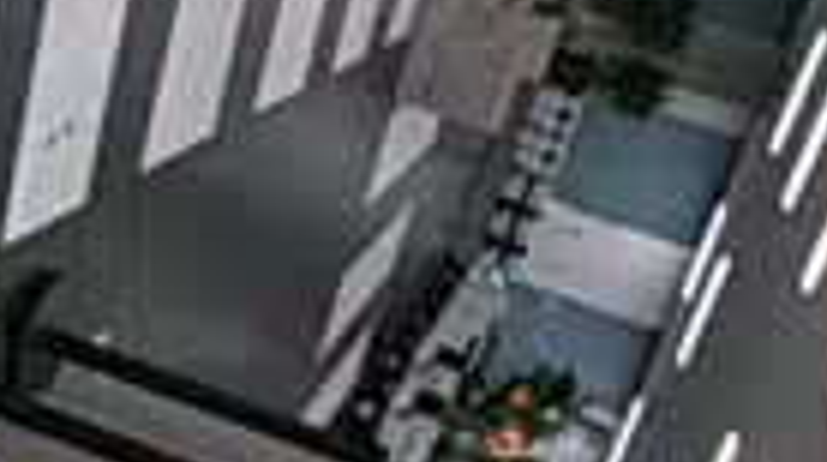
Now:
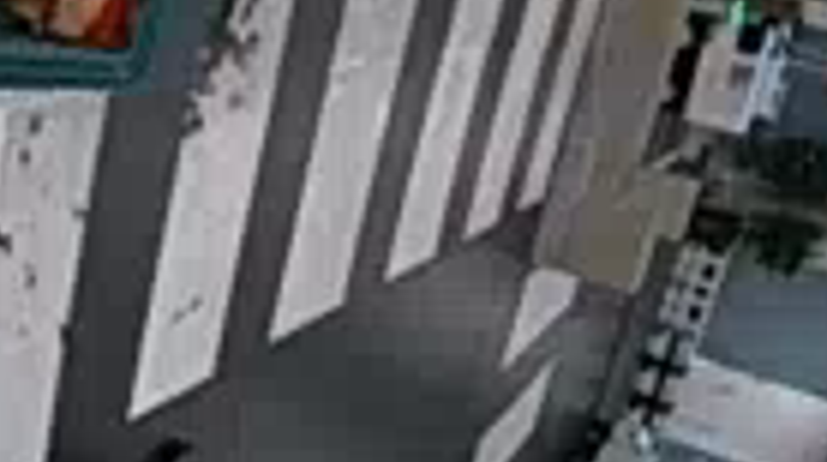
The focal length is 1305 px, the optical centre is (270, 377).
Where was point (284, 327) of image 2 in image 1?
[155, 157]
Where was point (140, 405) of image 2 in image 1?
[14, 231]
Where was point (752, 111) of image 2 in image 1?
out of view
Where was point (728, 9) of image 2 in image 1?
out of view
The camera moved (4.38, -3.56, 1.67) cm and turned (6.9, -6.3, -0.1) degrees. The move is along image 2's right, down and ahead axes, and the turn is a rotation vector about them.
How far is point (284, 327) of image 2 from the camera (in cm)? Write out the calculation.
Same point in image 1: (155, 157)
Lens distortion: small
With the camera's turn undone = (155, 157) rotated by (-6.9, 6.3, 0.1) degrees = (300, 317)
Disparity in x = 300 - 284 = 16 px
Pixels from centre = 300 - 270 = 30 px
Depth = (focal length · move right - pixels from centre · move ahead) / disparity = (1305 · 4.38 - 30 · 1.67) / 16 = (5715.9 - 50.1) / 16 = 5665.8 / 16 = 354.1 cm
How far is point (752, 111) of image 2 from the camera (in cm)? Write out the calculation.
Same point in image 1: out of view, so can't triangulate
Depth ≈ 880.4 cm
